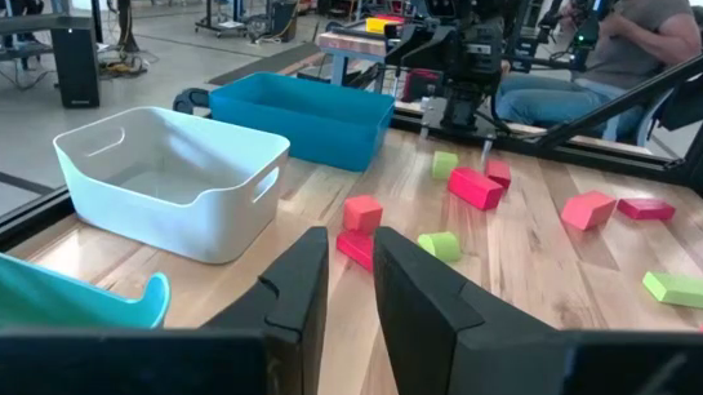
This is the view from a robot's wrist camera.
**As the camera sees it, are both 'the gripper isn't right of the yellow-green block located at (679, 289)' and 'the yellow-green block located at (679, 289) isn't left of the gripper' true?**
yes

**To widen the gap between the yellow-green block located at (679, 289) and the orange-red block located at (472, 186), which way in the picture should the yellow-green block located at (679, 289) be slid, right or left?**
right

